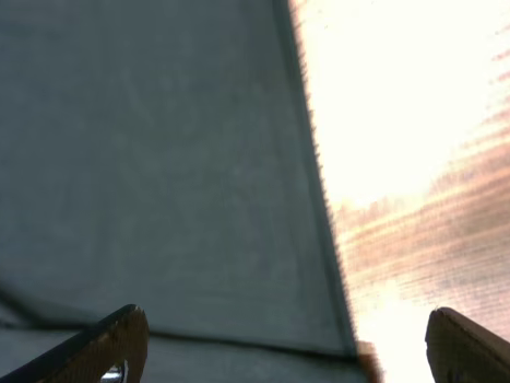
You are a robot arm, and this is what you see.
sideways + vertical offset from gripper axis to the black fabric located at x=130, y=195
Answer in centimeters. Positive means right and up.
(-11.1, -3.3)

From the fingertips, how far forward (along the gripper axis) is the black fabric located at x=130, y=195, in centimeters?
15.5

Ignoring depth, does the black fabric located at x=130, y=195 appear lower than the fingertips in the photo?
no

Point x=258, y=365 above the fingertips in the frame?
no

